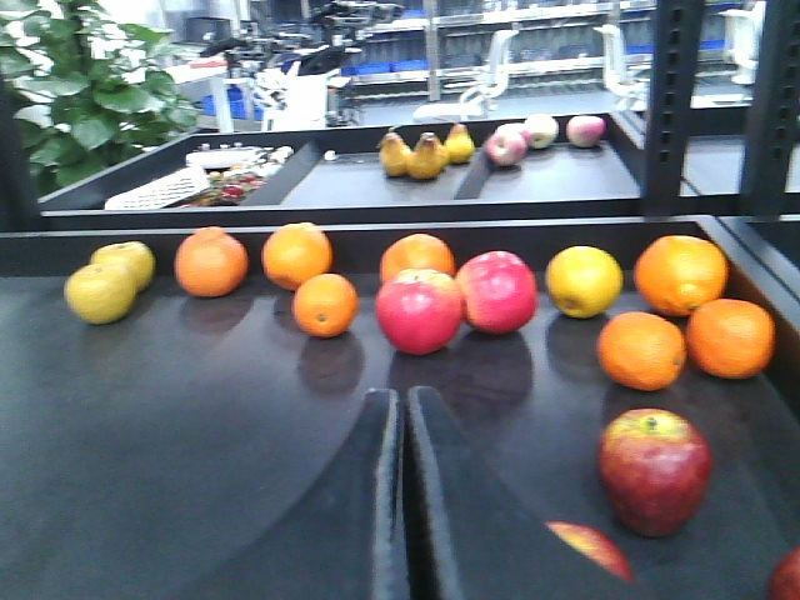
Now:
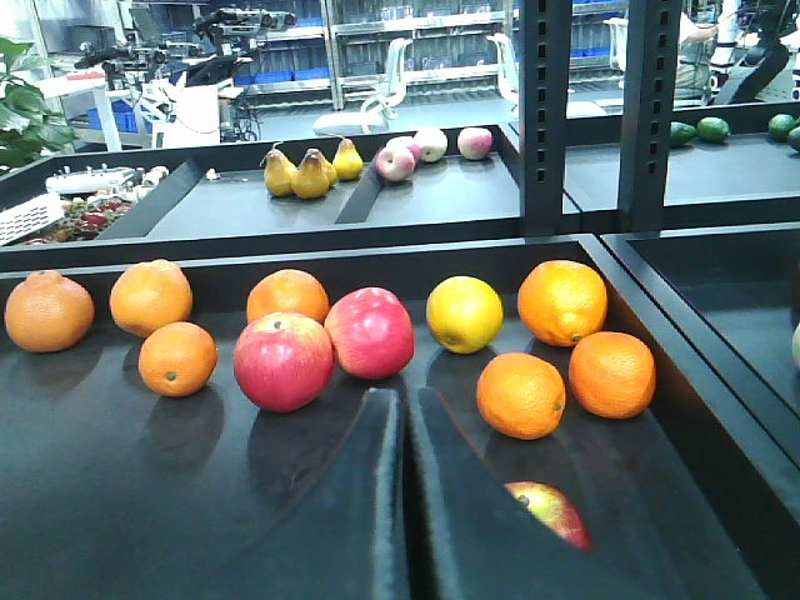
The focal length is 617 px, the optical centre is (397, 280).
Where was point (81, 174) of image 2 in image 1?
[218, 151]
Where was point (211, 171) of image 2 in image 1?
[330, 153]
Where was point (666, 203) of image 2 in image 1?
[788, 189]
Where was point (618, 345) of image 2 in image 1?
[738, 310]
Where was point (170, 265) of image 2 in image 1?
[314, 227]
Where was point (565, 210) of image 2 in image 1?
[683, 193]
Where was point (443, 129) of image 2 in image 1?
[554, 116]
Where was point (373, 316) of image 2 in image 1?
[500, 276]
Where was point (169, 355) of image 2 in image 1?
[321, 300]
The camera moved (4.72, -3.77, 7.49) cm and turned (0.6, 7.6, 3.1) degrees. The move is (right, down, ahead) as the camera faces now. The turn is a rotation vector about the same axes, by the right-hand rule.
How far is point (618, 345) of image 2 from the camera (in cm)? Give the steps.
In image 1: (738, 310)
Lens distortion: small
Corrected for the turn = (738, 310) rotated by (-0.6, -7.6, -3.1) degrees = (639, 299)
Disparity in y = 299 - 345 = -46 px
Pixels from centre = 299 - 280 = 19 px
Depth = (focal length · move down - pixels from centre · move ahead) / disparity = (617 · (-3.77) - 19 · 7.49) / (-46) = (-2326.09 - 142.31) / (-46) = -2468.4 / (-46) = 53.7 cm
